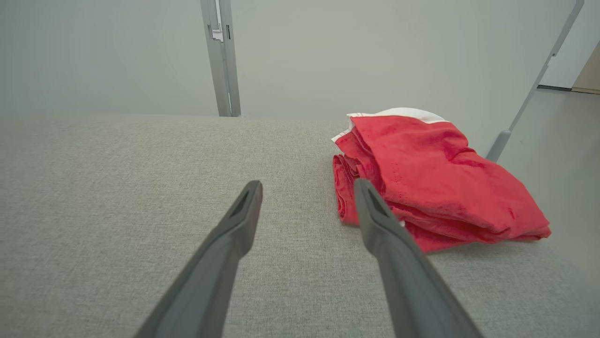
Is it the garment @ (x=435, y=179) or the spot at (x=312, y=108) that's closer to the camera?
the garment @ (x=435, y=179)

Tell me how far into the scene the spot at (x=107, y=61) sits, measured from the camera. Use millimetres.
664mm

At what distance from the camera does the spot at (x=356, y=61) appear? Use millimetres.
687mm

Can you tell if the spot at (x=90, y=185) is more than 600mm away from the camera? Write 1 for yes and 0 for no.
0

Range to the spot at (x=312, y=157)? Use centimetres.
32.9cm

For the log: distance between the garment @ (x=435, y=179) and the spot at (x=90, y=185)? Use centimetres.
36.3cm

